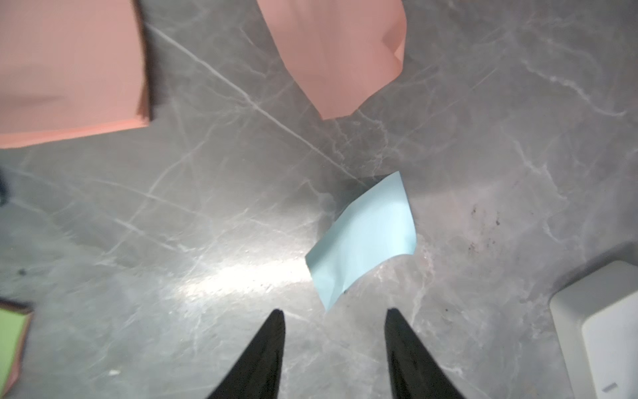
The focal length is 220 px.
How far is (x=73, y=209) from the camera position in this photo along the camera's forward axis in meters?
0.123

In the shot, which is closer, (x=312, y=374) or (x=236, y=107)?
(x=236, y=107)

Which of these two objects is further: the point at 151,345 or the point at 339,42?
the point at 151,345

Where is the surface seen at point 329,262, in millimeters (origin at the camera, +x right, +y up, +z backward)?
(0, -38, -133)

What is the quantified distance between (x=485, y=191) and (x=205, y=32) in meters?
0.183

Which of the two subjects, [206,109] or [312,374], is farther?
[312,374]

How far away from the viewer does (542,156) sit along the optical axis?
0.145 metres

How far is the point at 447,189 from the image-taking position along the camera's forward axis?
0.472 ft

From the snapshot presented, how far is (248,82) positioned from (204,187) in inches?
2.35

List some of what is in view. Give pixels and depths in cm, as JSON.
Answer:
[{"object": "loose salmon page", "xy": [338, 52], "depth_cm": 11.6}, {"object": "loose light blue page", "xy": [366, 238], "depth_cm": 14.0}]

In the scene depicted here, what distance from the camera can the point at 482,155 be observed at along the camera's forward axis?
0.463ft

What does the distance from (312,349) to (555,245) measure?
0.626ft

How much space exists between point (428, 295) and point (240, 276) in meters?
0.131

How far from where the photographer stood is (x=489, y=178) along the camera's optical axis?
0.477 ft

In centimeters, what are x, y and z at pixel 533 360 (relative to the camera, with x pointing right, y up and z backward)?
(17.2, -13.1, -18.9)

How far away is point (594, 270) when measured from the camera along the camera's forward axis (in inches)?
6.81

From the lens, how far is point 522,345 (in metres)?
0.183

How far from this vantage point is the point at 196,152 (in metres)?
0.123
